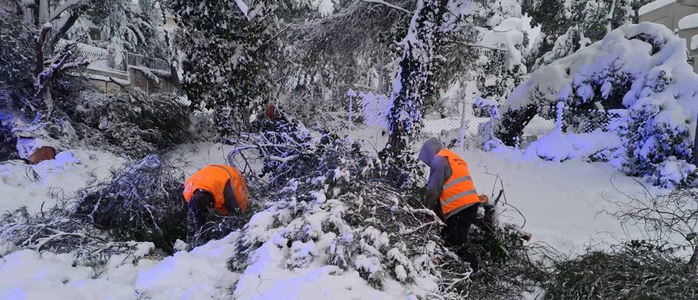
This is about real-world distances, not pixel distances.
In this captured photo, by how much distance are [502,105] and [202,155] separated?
6.51 m

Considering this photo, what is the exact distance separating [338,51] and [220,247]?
22.9 ft

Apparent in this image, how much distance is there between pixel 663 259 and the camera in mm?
2939

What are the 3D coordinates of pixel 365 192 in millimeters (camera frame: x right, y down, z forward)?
(151, 388, 3682)

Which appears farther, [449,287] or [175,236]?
[175,236]

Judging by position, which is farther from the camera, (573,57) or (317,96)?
(317,96)

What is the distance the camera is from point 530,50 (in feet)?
56.2

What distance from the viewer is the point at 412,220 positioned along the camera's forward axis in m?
3.66

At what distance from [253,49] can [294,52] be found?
5.14ft

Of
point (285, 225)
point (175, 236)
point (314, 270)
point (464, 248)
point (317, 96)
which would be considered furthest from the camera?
point (317, 96)

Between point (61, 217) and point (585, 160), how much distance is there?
7.68 m

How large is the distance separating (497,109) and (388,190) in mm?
5855

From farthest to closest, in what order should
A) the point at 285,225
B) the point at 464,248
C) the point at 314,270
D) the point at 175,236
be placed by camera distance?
1. the point at 175,236
2. the point at 464,248
3. the point at 285,225
4. the point at 314,270

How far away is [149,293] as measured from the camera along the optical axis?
258 cm

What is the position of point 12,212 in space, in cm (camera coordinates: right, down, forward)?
(-385, 71, 458)

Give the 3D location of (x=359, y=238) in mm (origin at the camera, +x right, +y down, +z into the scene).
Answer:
(73, 642, 2889)

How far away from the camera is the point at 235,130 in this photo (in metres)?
8.38

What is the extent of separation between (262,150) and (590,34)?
525 inches

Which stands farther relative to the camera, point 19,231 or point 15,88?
point 15,88

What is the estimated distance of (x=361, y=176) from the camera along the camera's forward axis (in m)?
3.88

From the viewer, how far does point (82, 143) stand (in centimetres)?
732

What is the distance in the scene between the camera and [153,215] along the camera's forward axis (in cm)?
450

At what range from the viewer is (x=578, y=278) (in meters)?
3.11
